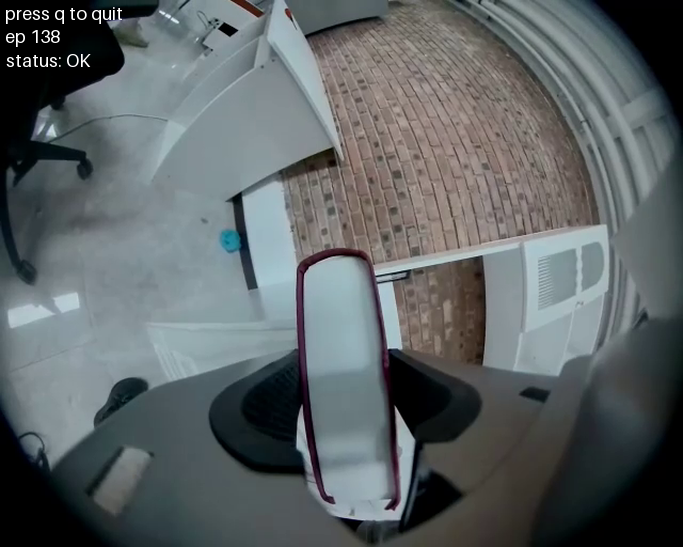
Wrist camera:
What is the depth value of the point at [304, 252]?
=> 85.2 centimetres.
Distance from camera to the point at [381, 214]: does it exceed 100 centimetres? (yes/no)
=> No.
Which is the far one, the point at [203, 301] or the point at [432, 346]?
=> The point at [432, 346].
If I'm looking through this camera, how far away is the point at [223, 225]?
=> 78.9 centimetres.
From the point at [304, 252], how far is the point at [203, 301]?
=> 57.0 centimetres.
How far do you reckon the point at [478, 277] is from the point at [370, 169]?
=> 75.0 centimetres.
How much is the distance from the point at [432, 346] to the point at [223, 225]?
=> 133.5 centimetres.
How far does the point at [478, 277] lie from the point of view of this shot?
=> 65.9 centimetres.
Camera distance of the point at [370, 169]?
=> 72.2 centimetres.
